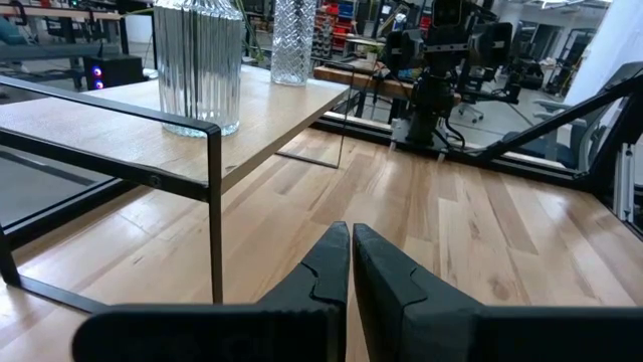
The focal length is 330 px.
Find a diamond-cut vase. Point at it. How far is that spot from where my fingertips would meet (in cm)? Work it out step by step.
Where the fingertips would meet: pixel (353, 240), depth ≈ 11.0 cm
Diamond-cut vase: pixel (284, 50), depth ≈ 45.2 cm
Forward = object depth - fingertip depth = 45.2 - 11.0 = 34.2 cm
Right of the fingertips ≈ -6.4 cm
Down from the fingertips ≈ -20.4 cm
Straight-line distance = √(forward² + right² + down²) = √(34.2² + (-6.4)² + (-20.4)²) = 40.3 cm
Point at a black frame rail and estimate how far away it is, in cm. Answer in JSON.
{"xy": [155, 177], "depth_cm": 18.6}
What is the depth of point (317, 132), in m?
0.764
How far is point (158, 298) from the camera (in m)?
0.292
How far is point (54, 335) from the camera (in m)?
0.248
